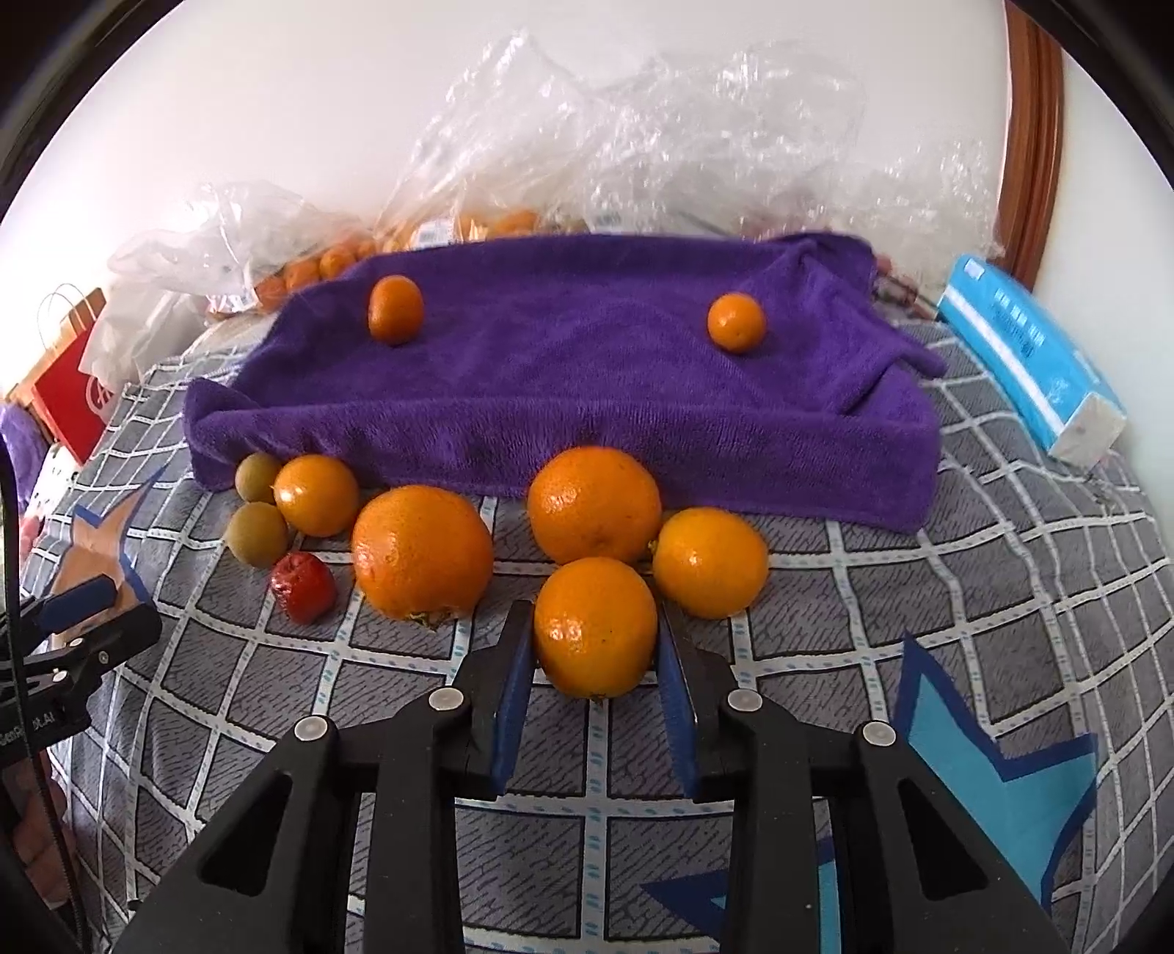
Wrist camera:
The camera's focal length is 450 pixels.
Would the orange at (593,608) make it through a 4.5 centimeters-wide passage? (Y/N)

Y

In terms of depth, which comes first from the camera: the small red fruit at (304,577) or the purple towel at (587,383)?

small red fruit

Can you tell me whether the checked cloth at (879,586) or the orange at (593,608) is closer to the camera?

orange

